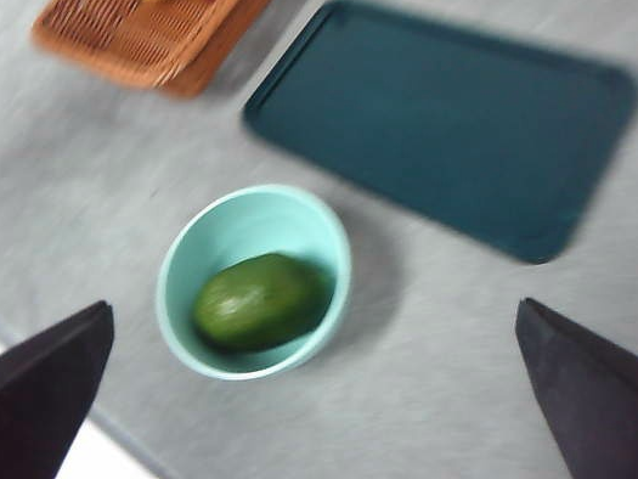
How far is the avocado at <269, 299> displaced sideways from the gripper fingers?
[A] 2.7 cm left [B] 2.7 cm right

[A]

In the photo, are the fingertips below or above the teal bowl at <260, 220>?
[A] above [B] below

[B]

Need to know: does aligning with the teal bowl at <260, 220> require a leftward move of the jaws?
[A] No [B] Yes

[B]

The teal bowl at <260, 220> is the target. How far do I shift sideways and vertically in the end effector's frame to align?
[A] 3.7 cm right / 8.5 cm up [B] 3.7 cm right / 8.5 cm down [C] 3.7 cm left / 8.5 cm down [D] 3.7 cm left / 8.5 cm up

[C]

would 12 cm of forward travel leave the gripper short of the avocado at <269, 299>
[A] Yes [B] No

[A]

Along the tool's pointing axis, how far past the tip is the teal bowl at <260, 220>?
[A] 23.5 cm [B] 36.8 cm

[A]

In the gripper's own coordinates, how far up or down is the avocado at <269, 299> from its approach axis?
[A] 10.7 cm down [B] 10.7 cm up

[A]

